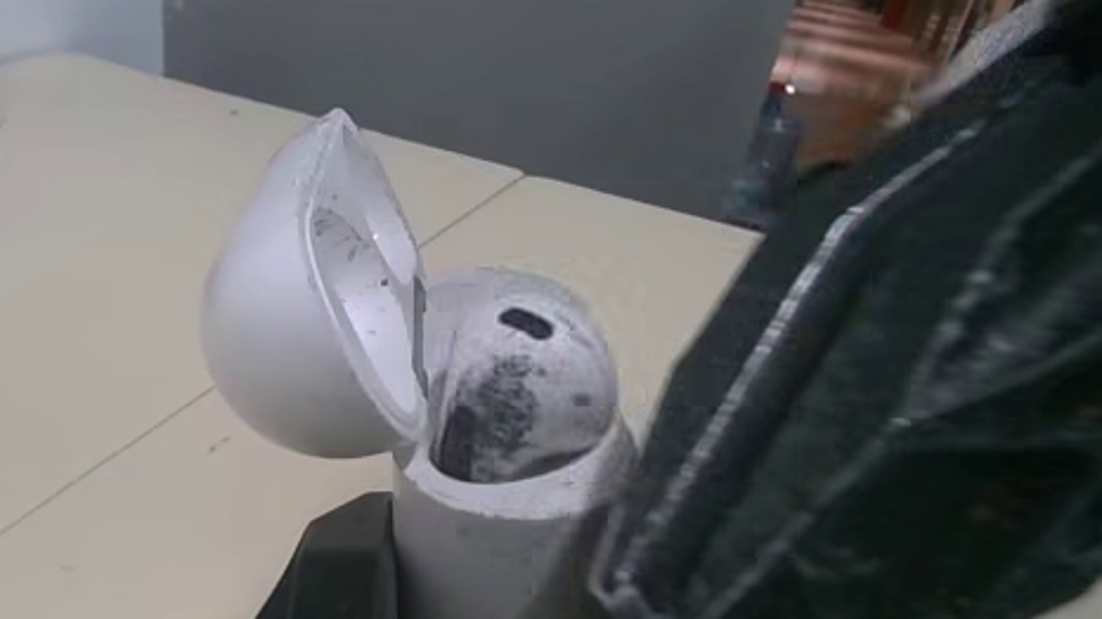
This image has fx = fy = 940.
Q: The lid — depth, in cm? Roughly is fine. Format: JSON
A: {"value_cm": 6}
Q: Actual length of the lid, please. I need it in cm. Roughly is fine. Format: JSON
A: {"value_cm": 3}
